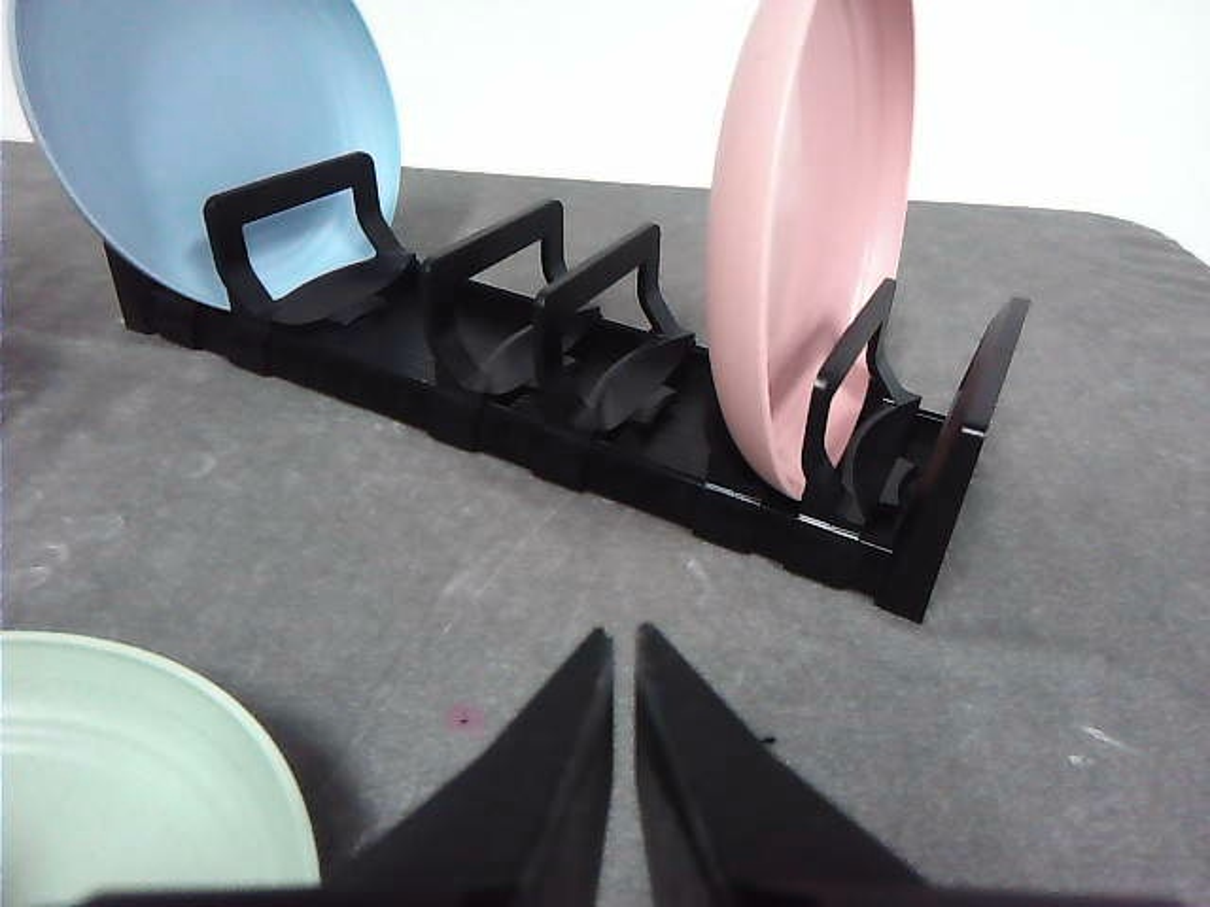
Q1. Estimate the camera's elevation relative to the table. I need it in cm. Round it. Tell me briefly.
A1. The lens's height over the table is 21 centimetres.

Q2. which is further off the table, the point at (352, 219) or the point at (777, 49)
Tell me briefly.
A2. Of the point at (352, 219) and the point at (777, 49), the point at (777, 49) is higher.

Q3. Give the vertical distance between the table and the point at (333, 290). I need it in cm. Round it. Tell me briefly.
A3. Measured up from the table, the point at (333, 290) is at 2 centimetres.

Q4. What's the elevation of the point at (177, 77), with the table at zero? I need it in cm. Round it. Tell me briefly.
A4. Measured up from the table, the point at (177, 77) is at 11 centimetres.

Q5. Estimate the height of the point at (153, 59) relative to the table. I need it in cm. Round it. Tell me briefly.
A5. Measured up from the table, the point at (153, 59) is at 12 centimetres.

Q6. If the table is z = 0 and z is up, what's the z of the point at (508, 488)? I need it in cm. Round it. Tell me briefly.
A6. Measured up from the table, the point at (508, 488) is at 0 centimetres.

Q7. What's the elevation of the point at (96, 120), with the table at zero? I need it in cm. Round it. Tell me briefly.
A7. Measured up from the table, the point at (96, 120) is at 10 centimetres.

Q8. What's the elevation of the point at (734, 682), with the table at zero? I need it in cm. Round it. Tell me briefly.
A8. Measured up from the table, the point at (734, 682) is at 0 centimetres.

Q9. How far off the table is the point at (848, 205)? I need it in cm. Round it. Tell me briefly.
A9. Relative to the table, the height of the point at (848, 205) is 10 centimetres.

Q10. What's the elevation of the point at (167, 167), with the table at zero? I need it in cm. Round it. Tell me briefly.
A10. Measured up from the table, the point at (167, 167) is at 8 centimetres.

